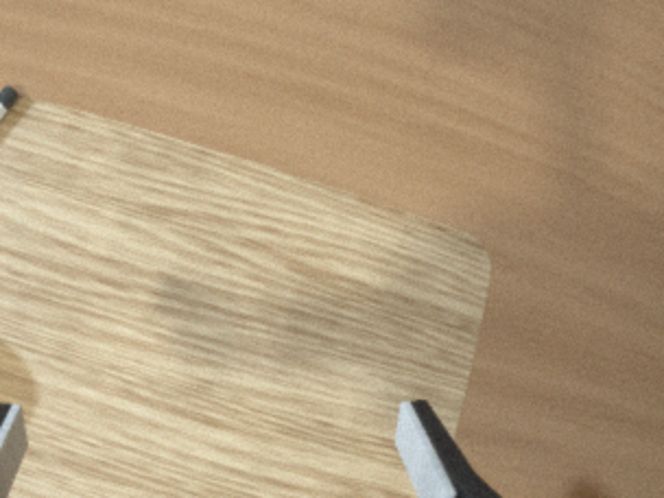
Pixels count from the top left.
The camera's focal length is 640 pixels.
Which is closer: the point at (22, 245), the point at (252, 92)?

point at (22, 245)

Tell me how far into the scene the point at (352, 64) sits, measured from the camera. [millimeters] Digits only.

275

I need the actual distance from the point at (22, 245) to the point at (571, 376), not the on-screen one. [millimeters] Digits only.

235

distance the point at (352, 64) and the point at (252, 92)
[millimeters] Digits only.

48

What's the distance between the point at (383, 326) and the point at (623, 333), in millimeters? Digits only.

121

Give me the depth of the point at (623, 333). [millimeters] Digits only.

280

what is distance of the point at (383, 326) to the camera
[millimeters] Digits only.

252

